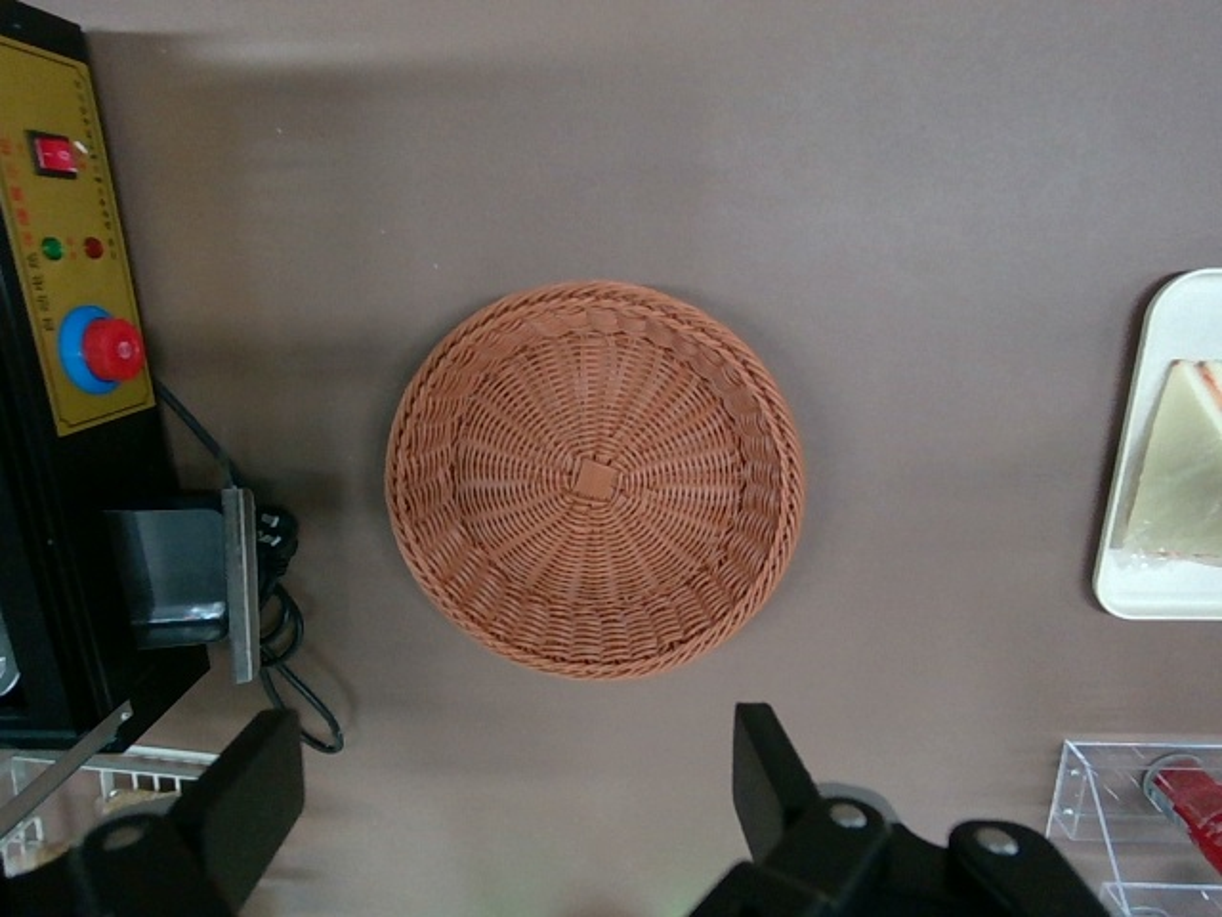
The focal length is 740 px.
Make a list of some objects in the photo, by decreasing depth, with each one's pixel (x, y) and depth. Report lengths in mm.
- clear acrylic box: [105, 786]; 648 mm
- clear acrylic box: [1102, 820]; 642 mm
- round wicker basket: [589, 480]; 561 mm
- white tray: [1184, 318]; 514 mm
- black yellow control box: [81, 430]; 482 mm

